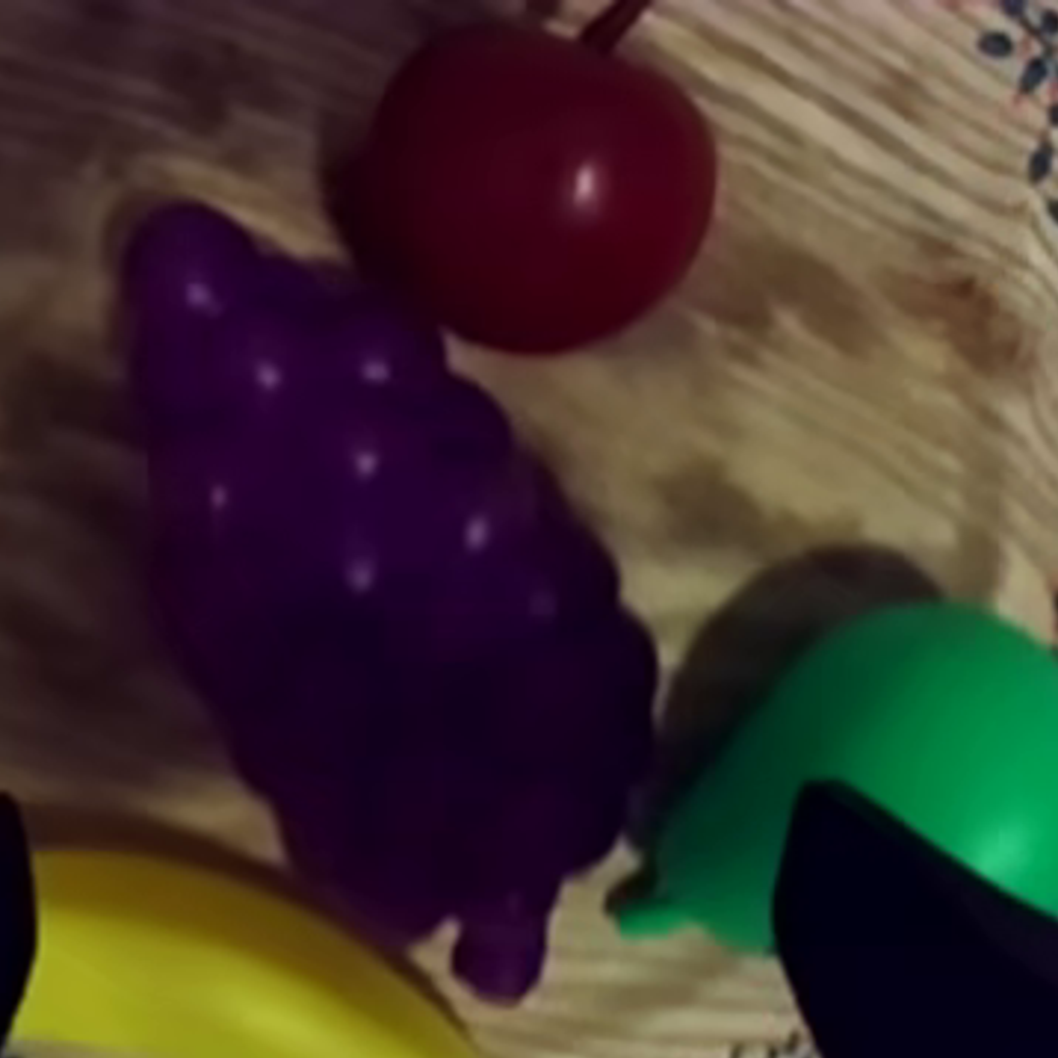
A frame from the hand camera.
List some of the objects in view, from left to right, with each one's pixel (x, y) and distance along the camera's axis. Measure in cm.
purple toy grapes: [400, 630], 15.2 cm
red toy cherry: [533, 190], 13.8 cm

